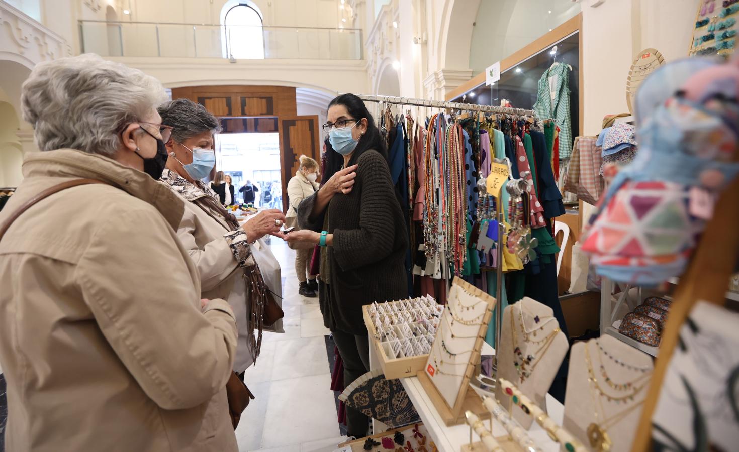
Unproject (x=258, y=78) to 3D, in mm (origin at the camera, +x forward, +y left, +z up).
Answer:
(10148, 3014, 4007)

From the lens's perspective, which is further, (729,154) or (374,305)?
(374,305)

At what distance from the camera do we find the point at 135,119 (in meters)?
0.88

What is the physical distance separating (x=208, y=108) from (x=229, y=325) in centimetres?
1042

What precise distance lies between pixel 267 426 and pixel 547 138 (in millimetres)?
2535

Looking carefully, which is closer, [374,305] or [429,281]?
[374,305]

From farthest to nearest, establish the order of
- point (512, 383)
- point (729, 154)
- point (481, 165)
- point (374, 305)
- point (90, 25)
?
point (90, 25)
point (481, 165)
point (374, 305)
point (512, 383)
point (729, 154)

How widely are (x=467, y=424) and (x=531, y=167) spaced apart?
1854 millimetres

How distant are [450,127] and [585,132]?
120 centimetres

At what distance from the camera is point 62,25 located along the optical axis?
27.2 ft

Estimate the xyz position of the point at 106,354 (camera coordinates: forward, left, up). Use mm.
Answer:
(713, 500, -245)

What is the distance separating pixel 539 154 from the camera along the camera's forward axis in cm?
231

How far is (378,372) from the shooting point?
3.83ft

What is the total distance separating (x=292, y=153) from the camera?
10.2m

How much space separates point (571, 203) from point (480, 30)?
299 centimetres

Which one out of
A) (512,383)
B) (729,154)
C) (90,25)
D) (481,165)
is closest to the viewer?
(729,154)

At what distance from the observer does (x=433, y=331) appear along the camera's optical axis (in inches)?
43.8

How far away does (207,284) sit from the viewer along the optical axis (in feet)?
4.20

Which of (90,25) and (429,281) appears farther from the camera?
(90,25)

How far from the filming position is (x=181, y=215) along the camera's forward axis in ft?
2.88

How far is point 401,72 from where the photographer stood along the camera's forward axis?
718 centimetres

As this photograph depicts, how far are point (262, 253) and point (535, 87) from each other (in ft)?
11.0

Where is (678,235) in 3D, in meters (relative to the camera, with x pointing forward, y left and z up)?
(0.29, -0.24, -0.01)
